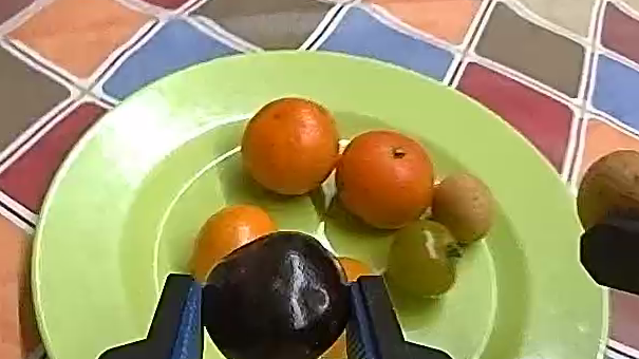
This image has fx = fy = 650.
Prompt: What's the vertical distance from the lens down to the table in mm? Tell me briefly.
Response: It's 212 mm up.

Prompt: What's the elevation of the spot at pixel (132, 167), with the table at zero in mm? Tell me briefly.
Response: Its height is 16 mm.

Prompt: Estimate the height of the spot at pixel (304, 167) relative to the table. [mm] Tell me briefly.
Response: Its height is 28 mm.

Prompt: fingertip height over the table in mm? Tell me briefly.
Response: The tips are 96 mm up.

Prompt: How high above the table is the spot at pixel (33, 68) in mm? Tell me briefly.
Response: It's 0 mm up.

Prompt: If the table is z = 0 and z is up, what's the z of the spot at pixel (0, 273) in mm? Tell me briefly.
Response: Its height is 0 mm.

